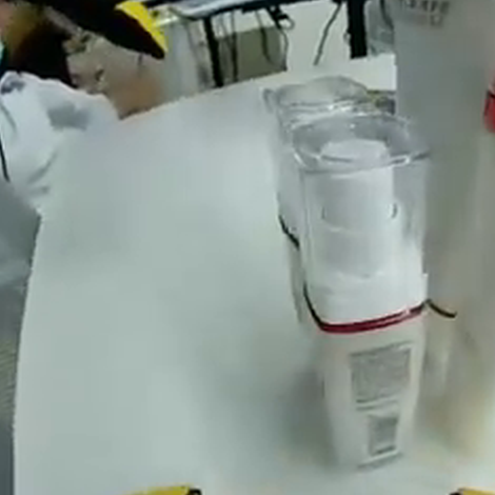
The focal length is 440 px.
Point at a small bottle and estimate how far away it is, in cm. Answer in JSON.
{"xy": [359, 156], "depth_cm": 8.7}
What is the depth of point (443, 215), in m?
0.14
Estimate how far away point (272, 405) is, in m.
0.18
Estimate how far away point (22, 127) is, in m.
0.69
